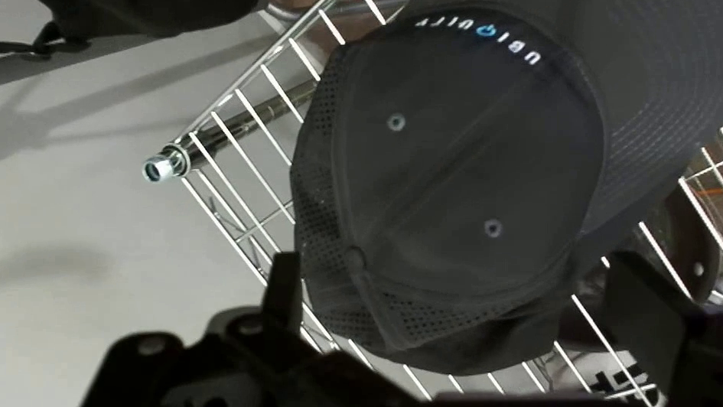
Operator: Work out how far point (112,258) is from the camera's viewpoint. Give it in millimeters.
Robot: Approximately 738 mm.
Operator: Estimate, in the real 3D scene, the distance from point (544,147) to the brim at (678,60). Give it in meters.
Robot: Approximately 0.076 m.
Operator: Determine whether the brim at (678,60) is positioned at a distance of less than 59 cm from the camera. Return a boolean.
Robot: True
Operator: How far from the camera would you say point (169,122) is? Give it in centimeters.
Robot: Approximately 95.4 cm.
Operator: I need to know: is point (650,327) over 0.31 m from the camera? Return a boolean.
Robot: False
